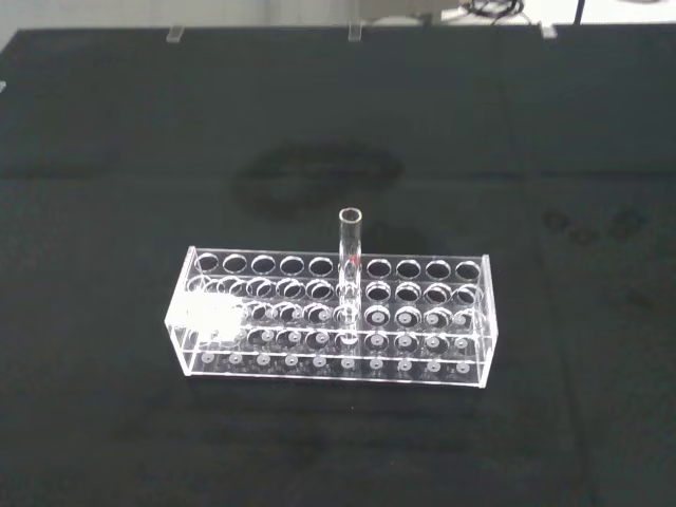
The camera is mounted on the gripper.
Find the real distance, not the image one, between the rack seen at [333, 317] and the spot at pixel [221, 321]. [centimeters] Answer in JSON.
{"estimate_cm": 9.2}
What's the as-the-crow-flies distance from the spot at pixel [351, 359] to the spot at pixel [320, 180]? [centimeters] Answer in JSON.
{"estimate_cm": 24.5}
Roughly how far is the spot at pixel [571, 443] from the spot at pixel [434, 405] in the actual scene? [centimeters] Answer in JSON.
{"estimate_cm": 10.5}
Could you estimate how far the rack seen at [333, 317] is from the camera? [centimeters] Answer in JSON.
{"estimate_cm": 51.6}
What's the camera depth reading for the spot at pixel [24, 421]? [centimeters] Answer in JSON.
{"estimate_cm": 51.2}
Is the spot at pixel [320, 180] set back farther from the camera than the spot at pixel [405, 429]? Answer in JSON.
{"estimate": true}
